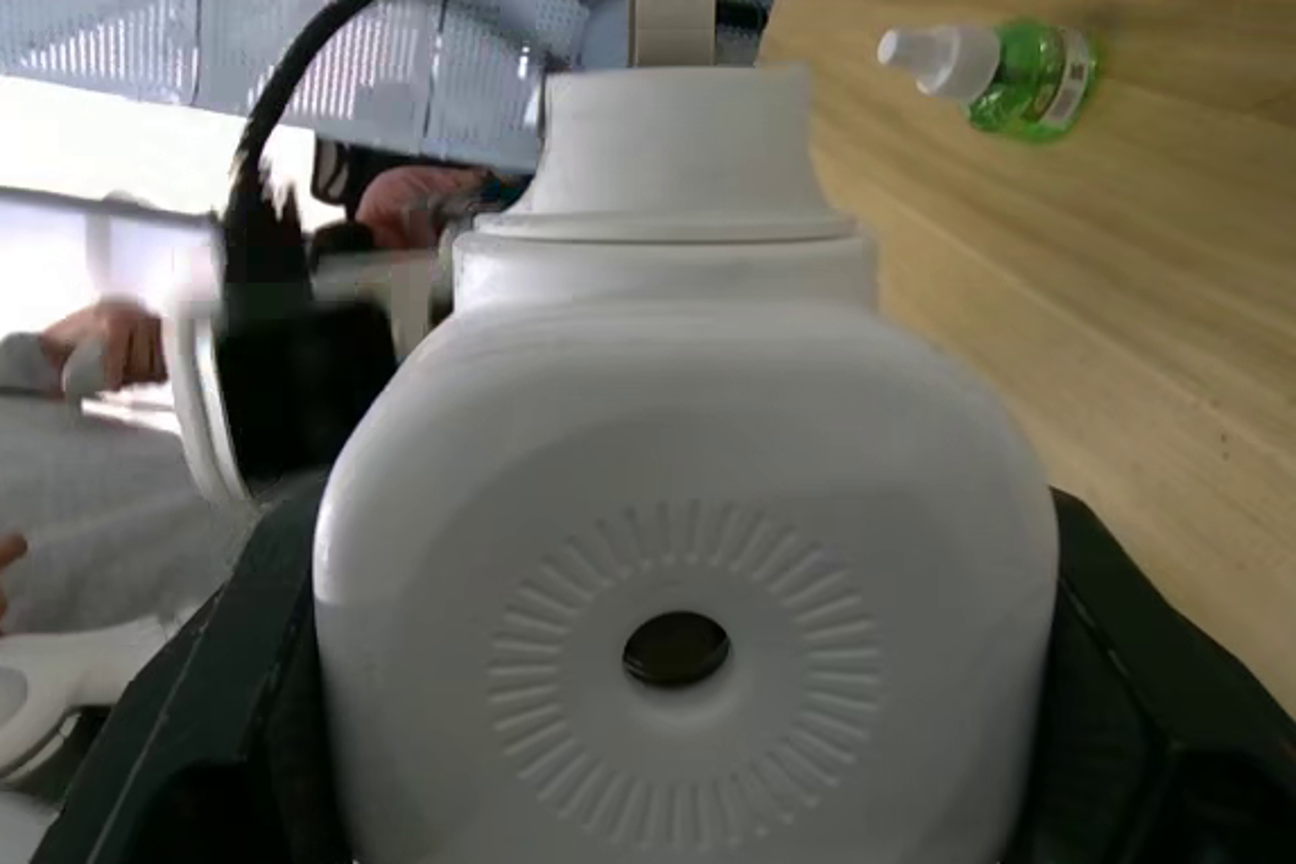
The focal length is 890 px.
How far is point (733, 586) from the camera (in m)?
0.066
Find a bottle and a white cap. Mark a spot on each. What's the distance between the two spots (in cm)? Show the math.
Bottle: pixel (1021, 75), depth ≈ 33.5 cm
White cap: pixel (951, 62), depth ≈ 33.4 cm
Difference across the image ≈ 2.8 cm
Depth difference = 33.5 - 33.4 = 0.1 cm
Straight-line distance = √(difference across the image² + depth difference²) = √(2.8² + 0.1²) = 2.8 cm
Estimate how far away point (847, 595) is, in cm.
6.5
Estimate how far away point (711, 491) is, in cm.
6.4
